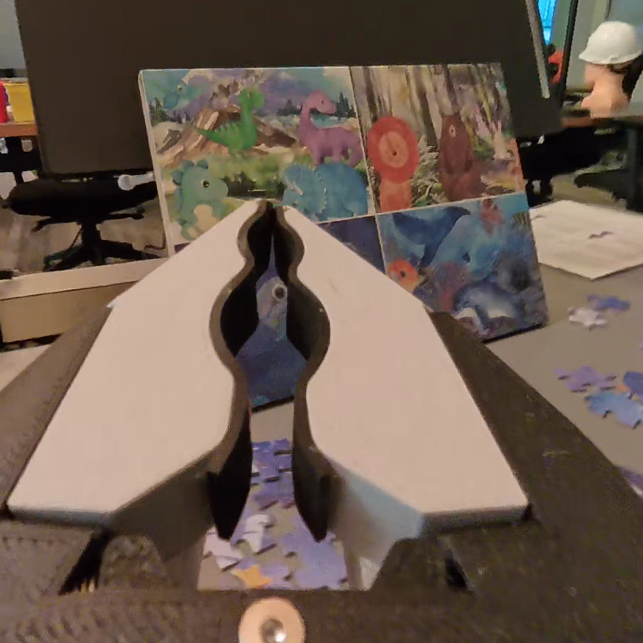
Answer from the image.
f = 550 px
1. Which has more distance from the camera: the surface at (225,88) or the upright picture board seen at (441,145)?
the upright picture board seen at (441,145)
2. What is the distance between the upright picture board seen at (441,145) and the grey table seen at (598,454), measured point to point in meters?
~0.384 meters
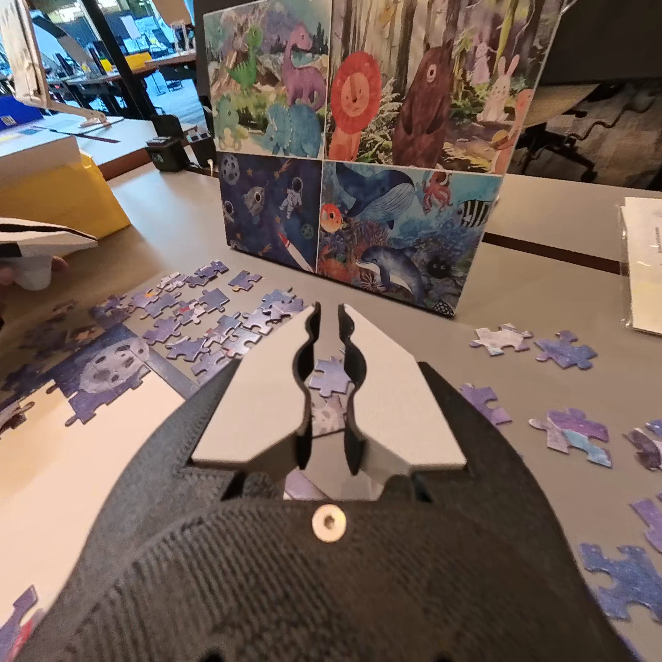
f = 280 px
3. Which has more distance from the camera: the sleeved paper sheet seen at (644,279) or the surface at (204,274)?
the surface at (204,274)
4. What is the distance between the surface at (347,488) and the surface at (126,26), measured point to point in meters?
~7.188 meters
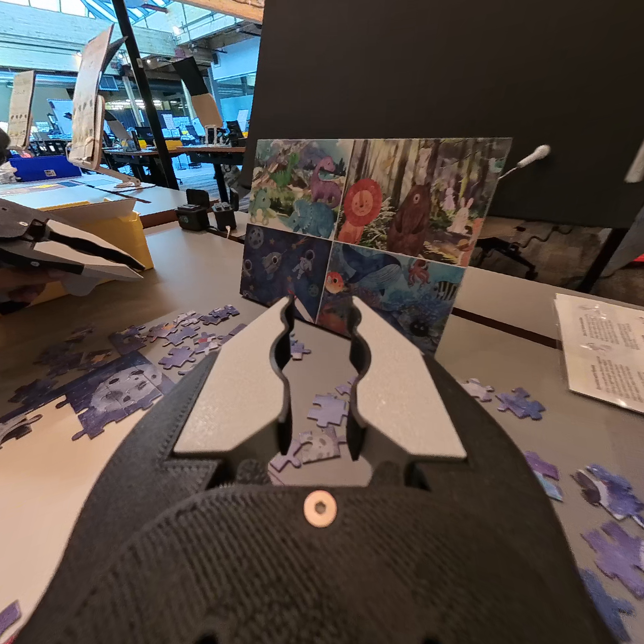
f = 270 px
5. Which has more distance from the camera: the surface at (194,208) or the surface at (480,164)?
the surface at (194,208)
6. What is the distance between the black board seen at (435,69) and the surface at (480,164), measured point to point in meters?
~0.120 meters
